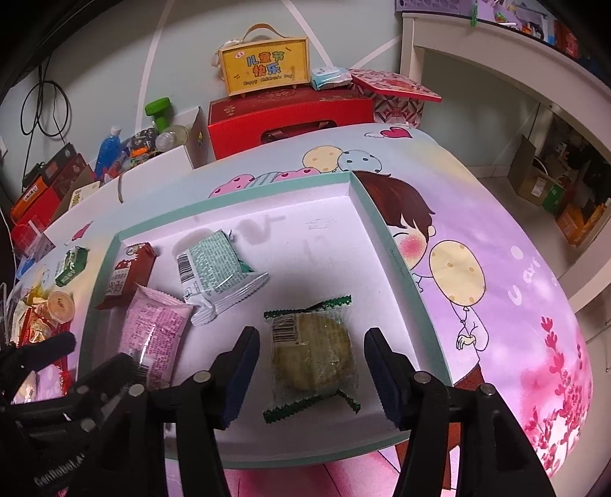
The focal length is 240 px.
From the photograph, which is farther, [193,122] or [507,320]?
[193,122]

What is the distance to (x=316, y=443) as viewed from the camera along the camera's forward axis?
0.120 metres

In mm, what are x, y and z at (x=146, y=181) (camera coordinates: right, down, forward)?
(-285, -153, 317)

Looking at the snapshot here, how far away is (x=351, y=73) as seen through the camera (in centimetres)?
41.5

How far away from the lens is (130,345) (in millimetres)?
123

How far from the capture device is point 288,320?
0.147m

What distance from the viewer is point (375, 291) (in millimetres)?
180

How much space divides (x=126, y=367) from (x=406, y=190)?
29.9 cm

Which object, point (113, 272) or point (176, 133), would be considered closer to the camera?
point (113, 272)

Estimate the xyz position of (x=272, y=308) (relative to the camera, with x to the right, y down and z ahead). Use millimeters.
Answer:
(-29, 30, 178)

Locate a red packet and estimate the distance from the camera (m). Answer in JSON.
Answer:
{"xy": [124, 275], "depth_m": 0.179}

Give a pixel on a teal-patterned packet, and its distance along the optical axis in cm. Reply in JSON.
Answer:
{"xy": [214, 268], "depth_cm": 17.0}

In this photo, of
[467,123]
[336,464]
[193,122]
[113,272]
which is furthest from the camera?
[467,123]

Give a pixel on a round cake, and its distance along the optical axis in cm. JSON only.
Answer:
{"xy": [309, 352], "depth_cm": 13.4}

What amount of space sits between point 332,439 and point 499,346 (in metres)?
0.147

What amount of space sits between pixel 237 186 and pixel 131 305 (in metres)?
0.196

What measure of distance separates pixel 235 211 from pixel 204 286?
107 mm

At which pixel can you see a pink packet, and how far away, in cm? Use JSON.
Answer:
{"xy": [157, 329], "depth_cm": 13.4}

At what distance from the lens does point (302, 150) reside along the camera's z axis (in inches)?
12.44

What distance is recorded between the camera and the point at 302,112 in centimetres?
37.2

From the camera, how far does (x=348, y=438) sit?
0.120 m
